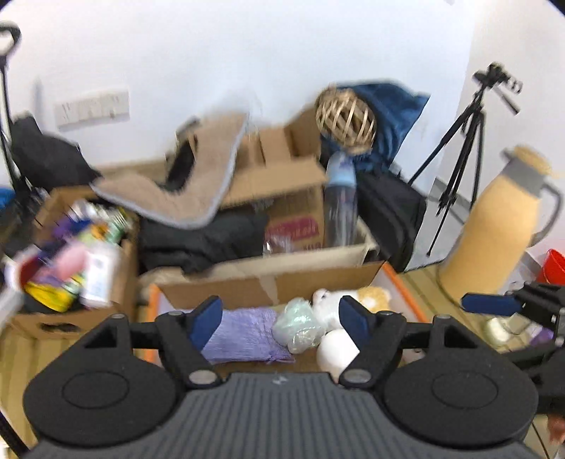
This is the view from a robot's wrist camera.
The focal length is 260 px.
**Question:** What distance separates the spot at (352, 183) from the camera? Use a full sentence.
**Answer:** From the lens, the spot at (352, 183) is about 0.553 metres away.

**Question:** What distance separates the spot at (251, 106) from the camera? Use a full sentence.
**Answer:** From the lens, the spot at (251, 106) is about 0.717 metres away.

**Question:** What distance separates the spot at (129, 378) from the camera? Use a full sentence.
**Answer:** From the lens, the spot at (129, 378) is about 0.053 metres away.

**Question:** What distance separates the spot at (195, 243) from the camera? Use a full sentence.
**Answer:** From the lens, the spot at (195, 243) is about 0.369 metres away.

